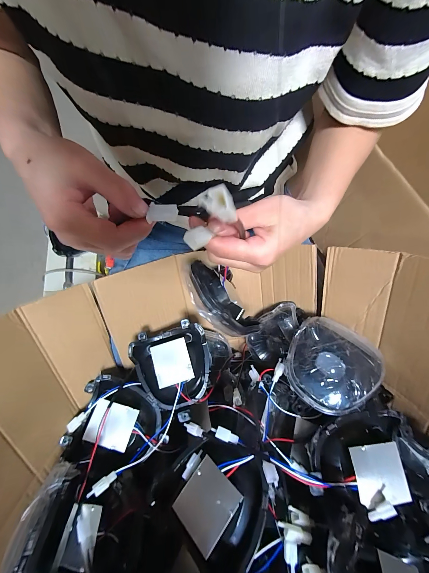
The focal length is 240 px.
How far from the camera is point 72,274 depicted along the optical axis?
27.13 inches

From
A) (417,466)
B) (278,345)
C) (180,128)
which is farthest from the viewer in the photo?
(278,345)

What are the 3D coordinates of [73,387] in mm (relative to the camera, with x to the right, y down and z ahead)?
(-236, 168, 394)

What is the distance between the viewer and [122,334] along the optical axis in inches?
17.49

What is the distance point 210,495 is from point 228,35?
0.439 m

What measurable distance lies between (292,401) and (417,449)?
162mm

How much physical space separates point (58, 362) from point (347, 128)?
1.622 ft

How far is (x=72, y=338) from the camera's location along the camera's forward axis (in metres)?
0.382

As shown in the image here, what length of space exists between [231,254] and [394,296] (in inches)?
11.10

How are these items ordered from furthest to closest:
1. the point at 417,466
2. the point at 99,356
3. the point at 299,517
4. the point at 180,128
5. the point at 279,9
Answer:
1. the point at 99,356
2. the point at 417,466
3. the point at 299,517
4. the point at 180,128
5. the point at 279,9

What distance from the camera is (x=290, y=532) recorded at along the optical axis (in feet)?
0.886

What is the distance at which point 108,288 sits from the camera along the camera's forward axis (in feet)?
1.360

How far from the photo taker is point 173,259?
0.464m

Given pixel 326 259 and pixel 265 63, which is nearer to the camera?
pixel 265 63

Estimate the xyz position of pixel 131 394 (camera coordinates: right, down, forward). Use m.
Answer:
(-0.146, 0.189, 0.413)

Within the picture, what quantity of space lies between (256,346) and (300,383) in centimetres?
15.0

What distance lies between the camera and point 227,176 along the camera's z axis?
256mm

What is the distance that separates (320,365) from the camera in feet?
1.152

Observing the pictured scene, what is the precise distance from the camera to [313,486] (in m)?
0.270

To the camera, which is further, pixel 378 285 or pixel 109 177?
pixel 378 285

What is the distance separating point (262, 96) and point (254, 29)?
36 mm

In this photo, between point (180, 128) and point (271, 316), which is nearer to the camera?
point (180, 128)

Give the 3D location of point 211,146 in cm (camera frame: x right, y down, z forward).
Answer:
(-0.3, -12.6, 21.1)
